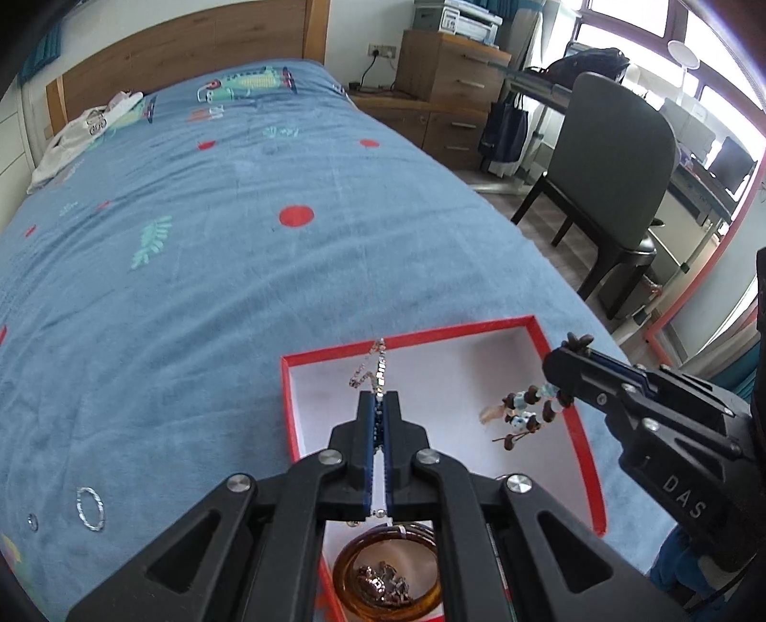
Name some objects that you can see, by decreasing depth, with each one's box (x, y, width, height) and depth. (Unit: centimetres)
- wooden drawer cabinet: [423, 112, 63, 57], 140.0 cm
- wooden drawer cabinet: [360, 105, 69, 42], 125.8 cm
- black bag: [478, 92, 51, 71], 119.7 cm
- white box with red rim: [282, 316, 324, 306], 22.8 cm

